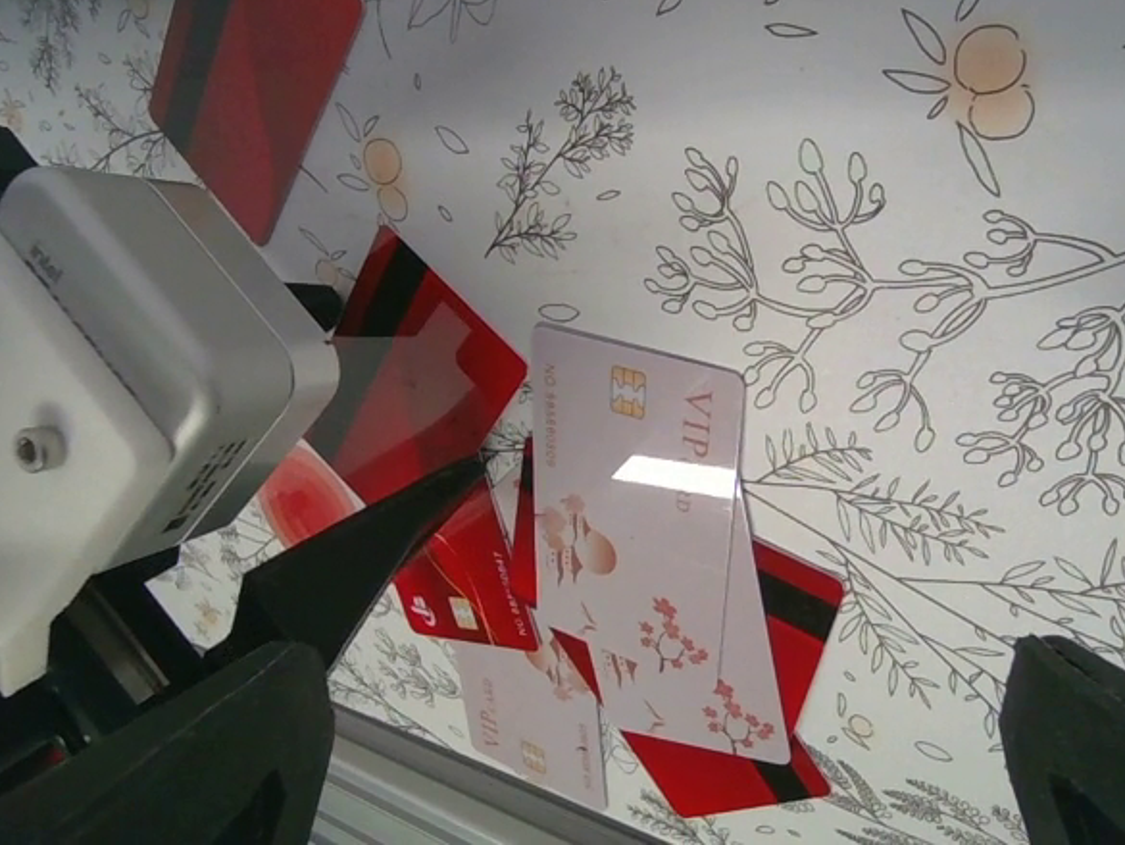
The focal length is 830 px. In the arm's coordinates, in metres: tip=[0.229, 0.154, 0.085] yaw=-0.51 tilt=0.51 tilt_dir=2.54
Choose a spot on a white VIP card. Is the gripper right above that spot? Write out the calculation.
White VIP card: at (639, 410)
Where the gripper would land: (881, 421)
Gap right in the image: about -0.055 m
Gap up in the image: about -0.009 m
Image right, in the arm's axes = (cos(yaw), sin(yaw)) = (cos(-0.51), sin(-0.51)) = (0.873, -0.488)
Image up, in the arm's axes = (-sin(yaw), cos(yaw)) = (0.488, 0.873)
Move = gap right * image right + gap up * image up = -0.055 * (0.873, -0.488) + (-0.009) * (0.488, 0.873) = (-0.052, 0.019) m
Target = tip + move = (0.229, 0.154) + (-0.052, 0.019) = (0.177, 0.173) m
Length of the move = sqrt((-0.052)^2 + 0.019^2) = 0.055 m
Lined up (within 0.02 m)? 0.055 >= 0.02, so no
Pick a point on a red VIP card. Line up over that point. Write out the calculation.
Red VIP card: at (260, 35)
Where the gripper would land: (881, 421)
Gap right in the image: about -0.161 m
Gap up in the image: about 0.073 m
Image right, in the arm's axes = (cos(yaw), sin(yaw)) = (cos(-0.51), sin(-0.51)) = (0.873, -0.488)
Image up, in the arm's axes = (-sin(yaw), cos(yaw)) = (0.488, 0.873)
Move = gap right * image right + gap up * image up = -0.161 * (0.873, -0.488) + 0.073 * (0.488, 0.873) = (-0.105, 0.142) m
Target = tip + move = (0.229, 0.154) + (-0.105, 0.142) = (0.124, 0.296) m
Length of the move = sqrt((-0.105)^2 + 0.142^2) = 0.177 m
Lined up before the move (within 0.02 m)? 0.177 >= 0.02, so no
